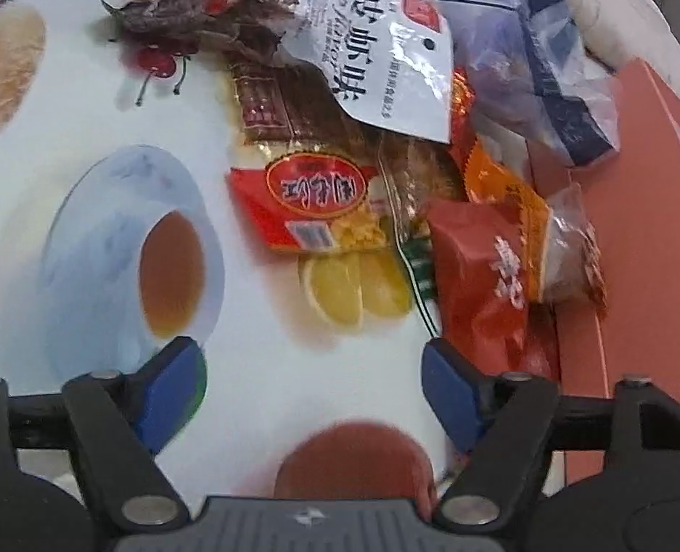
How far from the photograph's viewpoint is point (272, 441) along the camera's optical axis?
0.191 m

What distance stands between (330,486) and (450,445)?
0.068 m

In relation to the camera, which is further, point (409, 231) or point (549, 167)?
point (549, 167)

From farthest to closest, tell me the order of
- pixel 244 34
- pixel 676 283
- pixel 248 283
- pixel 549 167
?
pixel 549 167 → pixel 676 283 → pixel 244 34 → pixel 248 283

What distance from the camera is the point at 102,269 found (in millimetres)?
179

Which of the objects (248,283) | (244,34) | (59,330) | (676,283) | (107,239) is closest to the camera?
(59,330)

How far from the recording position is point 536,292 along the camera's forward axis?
29.0 centimetres

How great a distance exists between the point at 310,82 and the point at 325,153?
0.041 metres

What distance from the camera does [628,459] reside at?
0.070 meters

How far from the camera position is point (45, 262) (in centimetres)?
16.7

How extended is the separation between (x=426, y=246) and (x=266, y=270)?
0.097 m

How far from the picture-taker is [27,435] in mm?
83

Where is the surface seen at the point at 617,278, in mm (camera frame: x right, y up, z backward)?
(166, -4, -297)

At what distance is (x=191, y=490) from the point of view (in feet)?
0.544

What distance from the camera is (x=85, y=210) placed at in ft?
0.601

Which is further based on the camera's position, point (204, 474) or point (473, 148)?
point (473, 148)

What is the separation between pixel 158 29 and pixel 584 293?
0.872 ft

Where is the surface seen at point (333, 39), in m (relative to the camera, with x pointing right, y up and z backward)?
(-0.002, 0.114, -0.245)

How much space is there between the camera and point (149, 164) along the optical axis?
207 millimetres

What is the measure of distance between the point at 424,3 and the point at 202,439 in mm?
256

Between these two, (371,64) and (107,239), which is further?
(371,64)

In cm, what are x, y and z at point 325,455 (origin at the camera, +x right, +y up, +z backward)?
(-0.5, -6.9, -20.1)

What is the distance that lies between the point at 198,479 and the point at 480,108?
0.265 meters
